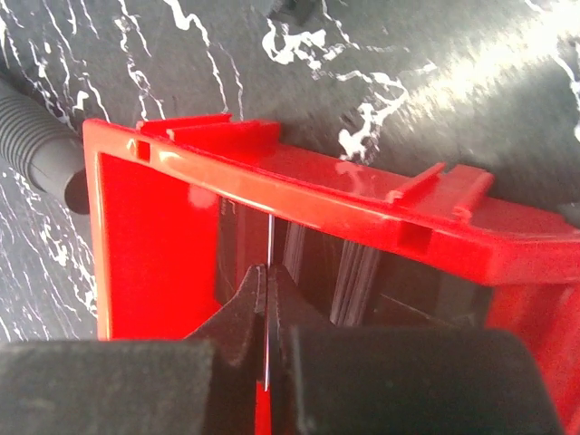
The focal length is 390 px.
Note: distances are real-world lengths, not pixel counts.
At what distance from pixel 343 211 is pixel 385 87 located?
82 mm

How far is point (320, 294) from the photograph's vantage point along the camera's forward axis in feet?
0.662

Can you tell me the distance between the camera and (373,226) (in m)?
0.095

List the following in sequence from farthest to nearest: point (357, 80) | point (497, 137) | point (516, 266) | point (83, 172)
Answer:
1. point (83, 172)
2. point (357, 80)
3. point (497, 137)
4. point (516, 266)

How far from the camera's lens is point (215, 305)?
9.38 inches

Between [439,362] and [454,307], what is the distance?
0.485 feet

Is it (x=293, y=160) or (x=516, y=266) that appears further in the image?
(x=293, y=160)

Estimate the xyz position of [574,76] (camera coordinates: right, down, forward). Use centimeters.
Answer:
(9.0, -4.5, 12.7)

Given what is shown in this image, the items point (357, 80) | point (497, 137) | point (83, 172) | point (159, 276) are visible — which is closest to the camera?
point (497, 137)

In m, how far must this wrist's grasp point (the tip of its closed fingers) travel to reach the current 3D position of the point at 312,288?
0.060

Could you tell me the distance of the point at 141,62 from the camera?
226mm

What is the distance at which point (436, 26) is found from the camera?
0.143 metres

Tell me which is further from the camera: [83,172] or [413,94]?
[83,172]

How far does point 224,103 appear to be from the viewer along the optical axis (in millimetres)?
202

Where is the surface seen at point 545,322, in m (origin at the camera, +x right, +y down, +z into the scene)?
(0.069, 0.028, 0.108)

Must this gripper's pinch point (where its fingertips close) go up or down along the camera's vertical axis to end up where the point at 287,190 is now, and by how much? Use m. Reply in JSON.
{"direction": "up", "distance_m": 0.028}

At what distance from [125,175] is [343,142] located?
0.092 metres

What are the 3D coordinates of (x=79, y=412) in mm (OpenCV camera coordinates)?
(-16, 15, 29)

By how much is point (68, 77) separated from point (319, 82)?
0.644 feet

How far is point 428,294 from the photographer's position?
0.171 m

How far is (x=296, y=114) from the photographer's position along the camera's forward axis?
182 millimetres

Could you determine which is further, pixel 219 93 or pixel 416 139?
pixel 219 93

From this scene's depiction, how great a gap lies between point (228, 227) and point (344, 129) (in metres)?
0.086

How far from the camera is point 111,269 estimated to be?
16.0cm

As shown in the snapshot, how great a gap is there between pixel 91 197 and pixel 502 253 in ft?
0.457

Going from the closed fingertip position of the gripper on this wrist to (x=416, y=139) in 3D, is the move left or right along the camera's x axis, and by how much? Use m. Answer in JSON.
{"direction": "right", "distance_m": 0.058}

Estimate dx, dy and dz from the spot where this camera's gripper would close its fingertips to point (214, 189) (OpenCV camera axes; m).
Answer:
(-0.015, -0.029, -0.033)
